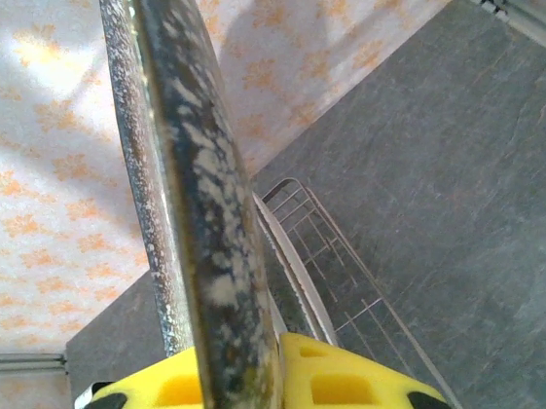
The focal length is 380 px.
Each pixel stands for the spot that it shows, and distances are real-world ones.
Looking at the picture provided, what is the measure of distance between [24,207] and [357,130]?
0.537 m

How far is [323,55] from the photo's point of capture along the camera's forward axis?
1.921ft

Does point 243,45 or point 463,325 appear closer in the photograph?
point 463,325

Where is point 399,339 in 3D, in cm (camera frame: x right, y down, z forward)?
(16.6, 17.7, 50.0)

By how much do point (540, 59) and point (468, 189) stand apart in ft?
0.632

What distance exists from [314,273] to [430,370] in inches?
8.16

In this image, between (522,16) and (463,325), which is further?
(522,16)

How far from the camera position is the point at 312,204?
62.9 centimetres

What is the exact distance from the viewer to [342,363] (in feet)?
0.240

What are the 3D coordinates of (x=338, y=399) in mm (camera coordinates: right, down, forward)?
(12, 37, 72)

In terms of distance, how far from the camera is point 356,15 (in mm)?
554

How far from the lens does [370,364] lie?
0.073m

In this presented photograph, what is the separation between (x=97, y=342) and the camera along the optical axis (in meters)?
0.848

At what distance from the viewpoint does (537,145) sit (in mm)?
477

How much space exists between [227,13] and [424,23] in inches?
13.27

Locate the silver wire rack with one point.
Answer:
[367,309]

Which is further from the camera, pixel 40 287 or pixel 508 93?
pixel 40 287

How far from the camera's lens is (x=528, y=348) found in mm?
425
